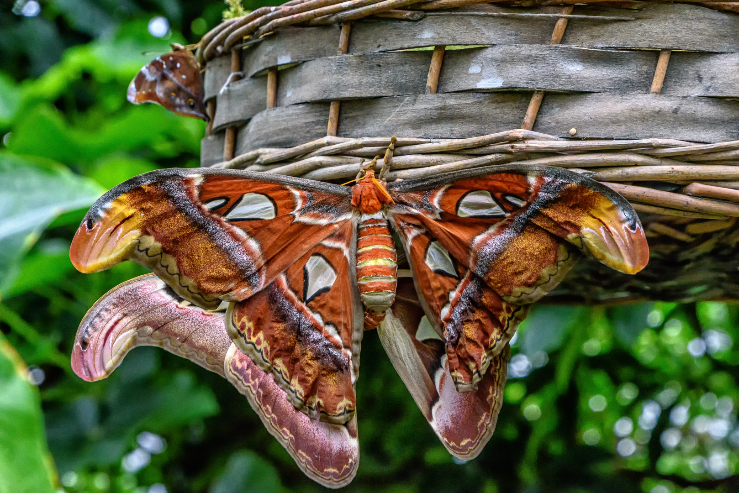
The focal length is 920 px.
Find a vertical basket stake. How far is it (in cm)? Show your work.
Position in the image: (540, 94)
Edges: (525, 129), (568, 5)
Apparent span = √((568 - 525)² + (129 - 5)²) = 131 px
Real span ≈ 5.0 cm
Distance from the camera = focal length × real span / apparent span = 920 × 5.0 / 131 = 35.1 cm
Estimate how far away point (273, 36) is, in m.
0.39
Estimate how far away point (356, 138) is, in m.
0.37
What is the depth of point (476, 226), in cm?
35.1
